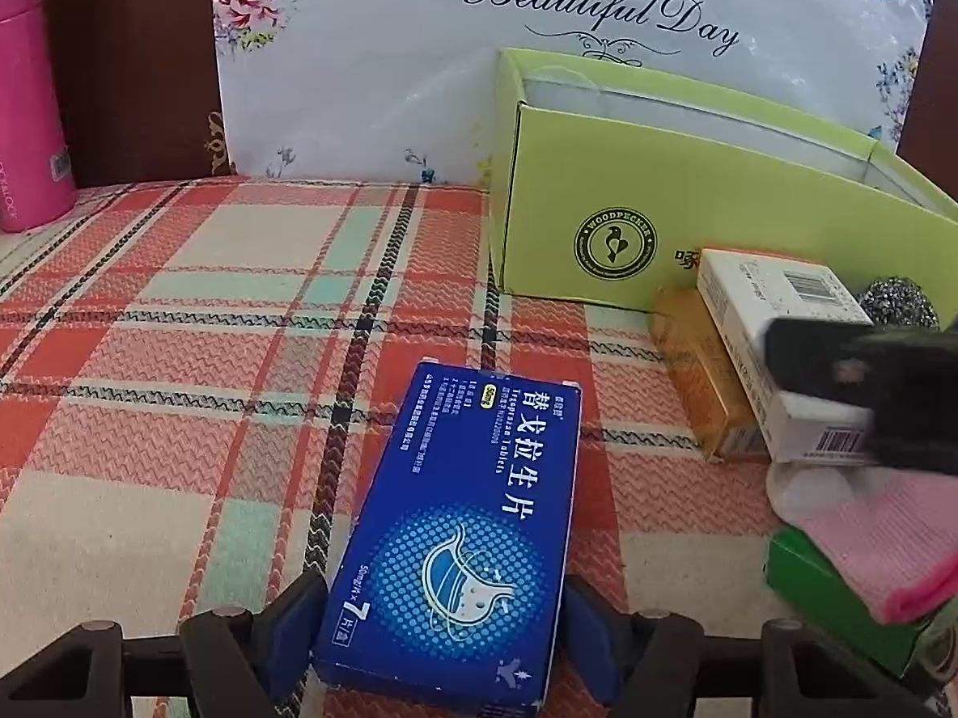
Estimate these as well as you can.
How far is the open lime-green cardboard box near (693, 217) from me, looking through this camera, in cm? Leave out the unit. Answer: 22.1
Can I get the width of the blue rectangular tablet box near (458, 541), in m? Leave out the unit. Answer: 0.051
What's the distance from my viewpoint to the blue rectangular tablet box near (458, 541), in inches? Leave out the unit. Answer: 5.5
